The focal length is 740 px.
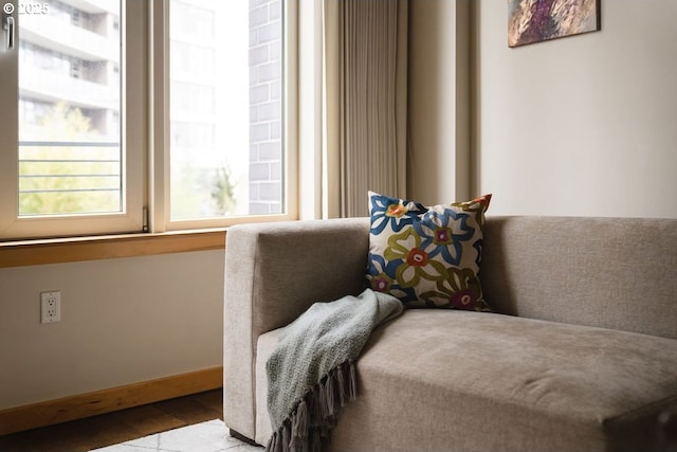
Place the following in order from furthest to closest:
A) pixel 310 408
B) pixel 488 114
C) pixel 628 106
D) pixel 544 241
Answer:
pixel 488 114, pixel 628 106, pixel 544 241, pixel 310 408

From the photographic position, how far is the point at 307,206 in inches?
138

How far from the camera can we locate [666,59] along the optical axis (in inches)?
108

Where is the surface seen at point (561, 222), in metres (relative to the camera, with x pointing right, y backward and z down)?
(0.73, -2.43, -0.01)

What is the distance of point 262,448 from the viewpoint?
2.40m

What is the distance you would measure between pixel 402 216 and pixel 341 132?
101cm

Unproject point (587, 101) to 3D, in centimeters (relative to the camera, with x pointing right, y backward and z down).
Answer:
(102, -303, -51)

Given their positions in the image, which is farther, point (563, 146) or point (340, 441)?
point (563, 146)

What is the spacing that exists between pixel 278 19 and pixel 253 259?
61.8 inches

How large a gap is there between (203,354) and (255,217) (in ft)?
2.18

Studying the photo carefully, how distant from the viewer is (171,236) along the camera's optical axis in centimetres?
298

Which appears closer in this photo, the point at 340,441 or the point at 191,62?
the point at 340,441

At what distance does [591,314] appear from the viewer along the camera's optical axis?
2.27 metres

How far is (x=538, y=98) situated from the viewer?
126 inches

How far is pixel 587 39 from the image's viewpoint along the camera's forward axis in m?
3.02

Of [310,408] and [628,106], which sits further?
[628,106]

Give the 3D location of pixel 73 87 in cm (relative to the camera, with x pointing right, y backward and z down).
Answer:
(-100, -281, -52)

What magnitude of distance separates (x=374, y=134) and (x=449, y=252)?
122cm

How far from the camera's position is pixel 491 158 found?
11.2ft

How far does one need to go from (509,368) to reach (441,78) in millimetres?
2071

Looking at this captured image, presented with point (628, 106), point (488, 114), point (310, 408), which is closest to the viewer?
point (310, 408)

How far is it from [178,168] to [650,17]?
196cm

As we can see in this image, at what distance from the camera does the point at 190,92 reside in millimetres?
3188
